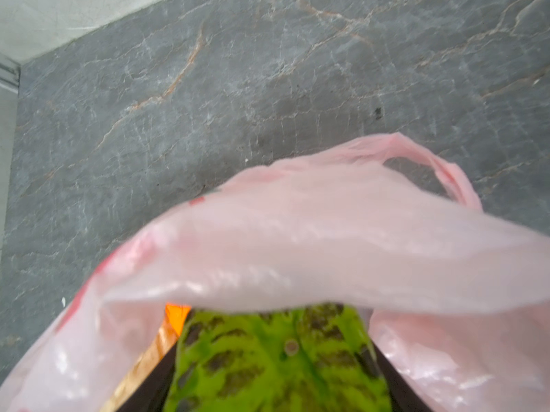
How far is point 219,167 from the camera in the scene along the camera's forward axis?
8.69 inches

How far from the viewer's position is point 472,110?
0.156 metres

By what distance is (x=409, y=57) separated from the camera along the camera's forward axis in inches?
6.81

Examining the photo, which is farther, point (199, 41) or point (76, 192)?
point (76, 192)

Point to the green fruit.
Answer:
(283,342)

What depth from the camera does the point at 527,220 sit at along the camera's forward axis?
14.1cm

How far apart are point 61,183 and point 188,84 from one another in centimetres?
21.7

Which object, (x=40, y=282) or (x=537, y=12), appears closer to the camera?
(x=537, y=12)

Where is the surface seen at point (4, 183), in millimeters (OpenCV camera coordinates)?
(-422, -33, 362)

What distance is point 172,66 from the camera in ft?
0.836

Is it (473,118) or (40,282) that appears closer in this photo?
(473,118)

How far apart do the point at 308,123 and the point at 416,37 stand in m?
0.098

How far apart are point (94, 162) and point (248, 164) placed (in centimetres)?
20.9

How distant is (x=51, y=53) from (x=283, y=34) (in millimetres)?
369

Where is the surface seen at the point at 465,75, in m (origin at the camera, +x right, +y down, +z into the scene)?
(0.132, -0.085, 0.160)

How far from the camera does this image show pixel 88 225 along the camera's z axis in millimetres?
276

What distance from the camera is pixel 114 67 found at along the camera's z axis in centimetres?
28.8

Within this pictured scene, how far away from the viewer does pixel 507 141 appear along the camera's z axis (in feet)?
0.486
